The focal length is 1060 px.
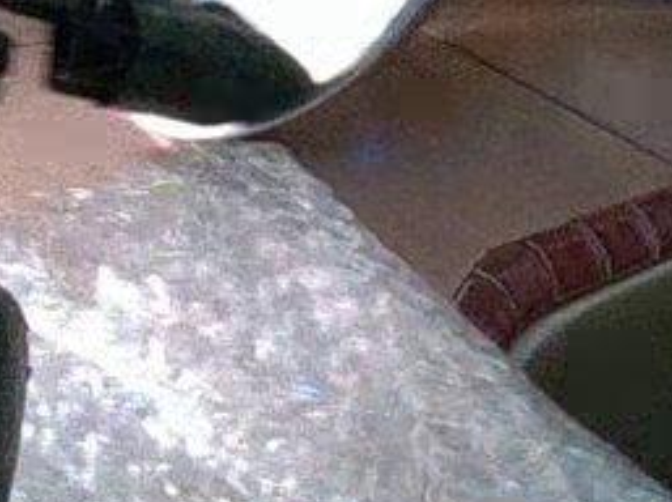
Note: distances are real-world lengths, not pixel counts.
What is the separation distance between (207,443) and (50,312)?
4.5 cm

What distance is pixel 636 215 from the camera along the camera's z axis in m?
0.294

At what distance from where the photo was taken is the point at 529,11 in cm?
41.5

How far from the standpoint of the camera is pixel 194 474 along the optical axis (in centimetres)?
16.5

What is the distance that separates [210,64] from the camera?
0.273 metres

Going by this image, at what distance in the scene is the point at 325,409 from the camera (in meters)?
0.174

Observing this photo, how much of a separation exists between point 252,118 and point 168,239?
0.294 feet

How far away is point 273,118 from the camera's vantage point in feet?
0.943

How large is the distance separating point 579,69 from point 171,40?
167 millimetres

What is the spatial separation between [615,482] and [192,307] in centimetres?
8.5

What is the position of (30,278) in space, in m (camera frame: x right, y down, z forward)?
(-0.058, 0.005, 0.195)

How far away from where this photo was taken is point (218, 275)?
0.666 ft

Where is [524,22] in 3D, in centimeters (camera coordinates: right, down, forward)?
(7.2, -8.8, 40.7)

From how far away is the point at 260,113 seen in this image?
0.288 meters

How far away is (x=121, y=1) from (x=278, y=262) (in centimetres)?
9.4

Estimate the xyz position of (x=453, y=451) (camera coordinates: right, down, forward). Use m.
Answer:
(0.018, 0.031, 0.163)

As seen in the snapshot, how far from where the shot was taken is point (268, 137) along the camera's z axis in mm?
316

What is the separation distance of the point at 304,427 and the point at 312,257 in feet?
0.141
